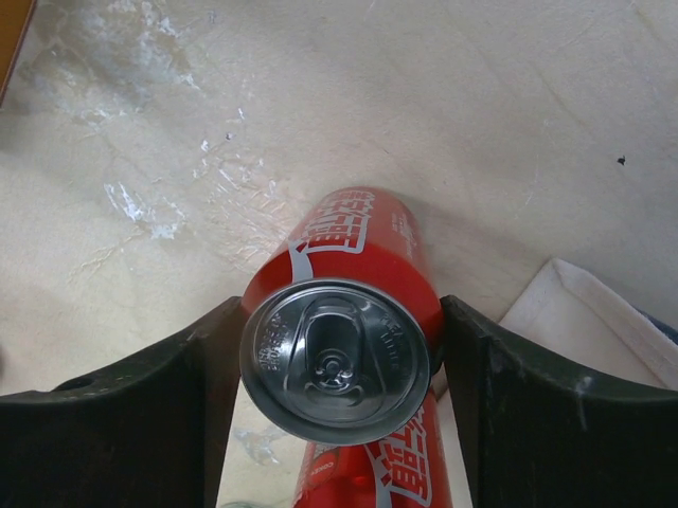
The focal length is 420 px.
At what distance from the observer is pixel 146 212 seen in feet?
0.752

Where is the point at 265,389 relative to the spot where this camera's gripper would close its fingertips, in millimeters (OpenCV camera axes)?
(-22, 22, -29)

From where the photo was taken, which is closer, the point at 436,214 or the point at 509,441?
the point at 509,441

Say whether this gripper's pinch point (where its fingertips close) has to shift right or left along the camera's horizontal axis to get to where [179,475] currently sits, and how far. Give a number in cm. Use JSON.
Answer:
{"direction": "left", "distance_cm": 3.5}

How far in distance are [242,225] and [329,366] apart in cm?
13.4

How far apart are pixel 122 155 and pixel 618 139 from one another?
24.9 centimetres

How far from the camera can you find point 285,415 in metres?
0.122

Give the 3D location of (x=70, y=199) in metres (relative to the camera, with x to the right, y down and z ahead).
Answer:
(-0.155, -0.034, 0.231)

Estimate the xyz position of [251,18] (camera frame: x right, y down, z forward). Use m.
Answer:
(-0.044, -0.112, 0.192)

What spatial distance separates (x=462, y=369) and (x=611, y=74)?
158 millimetres

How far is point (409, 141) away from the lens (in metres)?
0.204

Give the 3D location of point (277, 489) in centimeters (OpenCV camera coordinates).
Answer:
(-4.9, 16.2, 29.1)

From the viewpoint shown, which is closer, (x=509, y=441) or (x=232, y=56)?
(x=509, y=441)

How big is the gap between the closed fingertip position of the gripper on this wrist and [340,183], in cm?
8.5

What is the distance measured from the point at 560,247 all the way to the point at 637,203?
0.040 meters

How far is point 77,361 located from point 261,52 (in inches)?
8.90

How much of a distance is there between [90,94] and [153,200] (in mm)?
60

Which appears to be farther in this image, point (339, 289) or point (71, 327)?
point (71, 327)

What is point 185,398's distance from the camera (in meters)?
0.093

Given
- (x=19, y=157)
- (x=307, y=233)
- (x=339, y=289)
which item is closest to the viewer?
(x=339, y=289)

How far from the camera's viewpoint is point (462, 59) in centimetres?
18.9

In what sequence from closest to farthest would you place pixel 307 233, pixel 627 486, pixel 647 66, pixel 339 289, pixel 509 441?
pixel 627 486
pixel 509 441
pixel 339 289
pixel 307 233
pixel 647 66

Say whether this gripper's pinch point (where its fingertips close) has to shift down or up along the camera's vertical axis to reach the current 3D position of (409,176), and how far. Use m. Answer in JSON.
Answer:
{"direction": "up", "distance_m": 0.058}

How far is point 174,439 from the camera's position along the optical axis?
0.284ft

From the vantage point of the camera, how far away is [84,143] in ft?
0.720

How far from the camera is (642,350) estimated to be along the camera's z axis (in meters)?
0.161

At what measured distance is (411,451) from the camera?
163 mm
